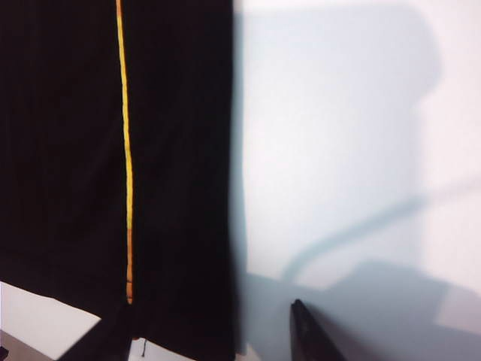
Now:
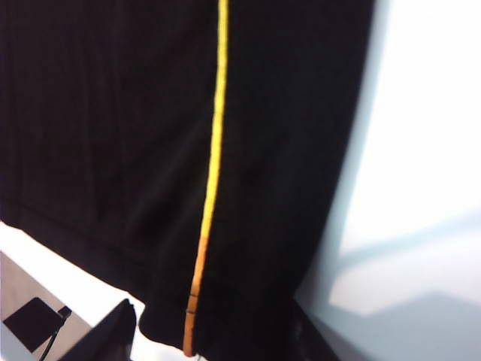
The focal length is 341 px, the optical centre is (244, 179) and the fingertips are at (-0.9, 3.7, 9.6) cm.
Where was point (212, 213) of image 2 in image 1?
[132, 206]
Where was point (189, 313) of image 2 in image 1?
[128, 298]
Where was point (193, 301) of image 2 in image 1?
[129, 287]
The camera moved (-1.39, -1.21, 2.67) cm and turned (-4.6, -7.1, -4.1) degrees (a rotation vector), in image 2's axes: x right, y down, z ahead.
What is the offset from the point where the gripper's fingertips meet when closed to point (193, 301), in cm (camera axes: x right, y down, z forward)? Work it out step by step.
In image 1: (129, 287)
Lens distortion: small
Without the rotation = (129, 287) rotated by (4.6, 7.1, 4.1) degrees = (170, 248)
Parallax in y = 248 - 301 = -53 px
Pixels from centre = 248 - 179 = 69 px
Depth = (focal length · move down - pixels from centre · move ahead) / parallax = (341 · (-1.21) - 69 · 2.67) / (-53) = (-412.61 - 184.23) / (-53) = -596.84 / (-53) = 11.3 cm
Right of the camera = (x - centre x) · depth / focal length = (193 - 244) · 11.3 / 341 = -1.7 cm
Down from the camera = (y - centre y) · depth / focal length = (301 - 179) · 11.3 / 341 = 4.0 cm
Offset = (right, down, depth) - fingertips = (-1.7, 4.0, 11.3) - (-0.9, 3.7, 9.6) = (-0.8, 0.3, 1.7) cm
Between the fingers? maybe
